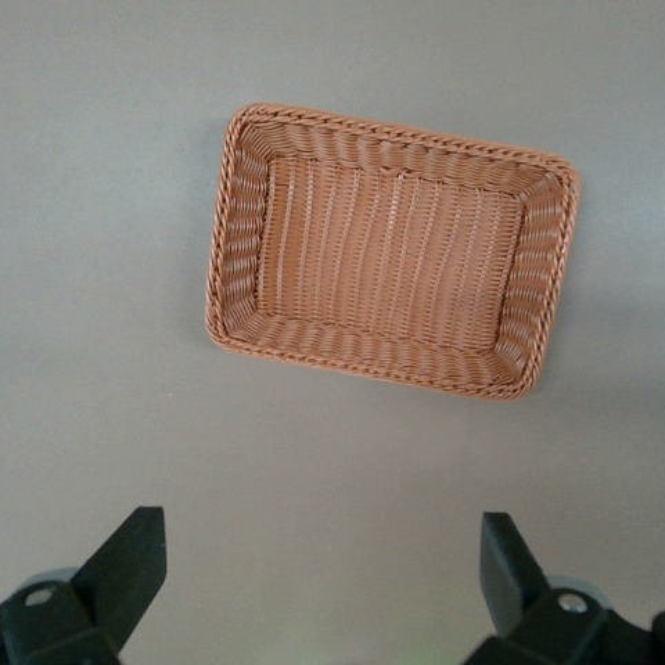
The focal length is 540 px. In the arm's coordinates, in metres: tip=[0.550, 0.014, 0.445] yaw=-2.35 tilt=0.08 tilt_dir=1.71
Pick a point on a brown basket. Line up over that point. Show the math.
Brown basket: pixel (391, 252)
Spot straight below the gripper: (367, 335)
Offset right in the picture ≈ 0.027 m
Offset up in the picture ≈ 0.090 m
Picture right, in the arm's axes = (cos(yaw), sin(yaw)) = (cos(-2.35), sin(-2.35)) = (-0.703, -0.711)
Picture up, in the arm's axes = (-sin(yaw), cos(yaw)) = (0.711, -0.703)
Move = offset right * picture right + offset up * picture up = 0.027 * (-0.703, -0.711) + 0.090 * (0.711, -0.703) = (0.045, -0.082) m
New position = tip + move = (0.550, 0.014) + (0.045, -0.082) = (0.595, -0.068) m
Length of the move = sqrt(0.045^2 + (-0.082)^2) = 0.094 m
Lined up before the move (within 0.02 m)? 0.094 >= 0.02, so no
